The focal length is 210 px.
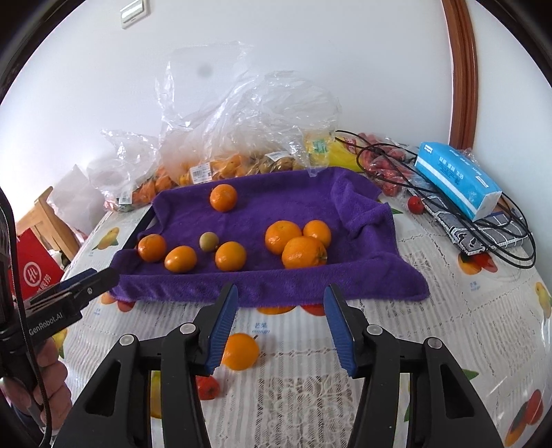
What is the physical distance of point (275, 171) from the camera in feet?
1.25

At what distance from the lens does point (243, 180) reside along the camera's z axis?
34.1 centimetres

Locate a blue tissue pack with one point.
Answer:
(455, 179)

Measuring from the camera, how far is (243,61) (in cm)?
30.3

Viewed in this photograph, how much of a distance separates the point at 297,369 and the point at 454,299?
178mm

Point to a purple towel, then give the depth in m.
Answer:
[345, 272], 0.179 m

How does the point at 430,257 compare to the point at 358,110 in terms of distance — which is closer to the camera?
the point at 430,257

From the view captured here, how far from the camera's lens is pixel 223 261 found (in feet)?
0.71

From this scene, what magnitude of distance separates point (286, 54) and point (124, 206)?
19.20 inches

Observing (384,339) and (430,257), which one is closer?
(384,339)

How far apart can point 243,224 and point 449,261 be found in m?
0.28

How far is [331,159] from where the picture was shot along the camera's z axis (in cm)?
35.7

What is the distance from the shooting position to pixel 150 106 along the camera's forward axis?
1.287ft

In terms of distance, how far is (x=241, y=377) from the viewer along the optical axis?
149 mm

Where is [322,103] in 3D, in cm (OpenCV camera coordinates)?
(5.8, -18.0, 24.9)

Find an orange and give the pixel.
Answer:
[230,256]

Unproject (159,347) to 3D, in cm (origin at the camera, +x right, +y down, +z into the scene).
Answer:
(-4.9, 4.6, 6.7)

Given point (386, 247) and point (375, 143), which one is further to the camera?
point (375, 143)

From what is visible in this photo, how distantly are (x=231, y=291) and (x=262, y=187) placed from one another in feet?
0.86

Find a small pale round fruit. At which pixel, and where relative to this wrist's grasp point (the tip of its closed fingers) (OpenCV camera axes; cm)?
(208, 241), offset (-9.1, -2.8, 12.4)

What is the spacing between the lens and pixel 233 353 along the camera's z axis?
144 mm
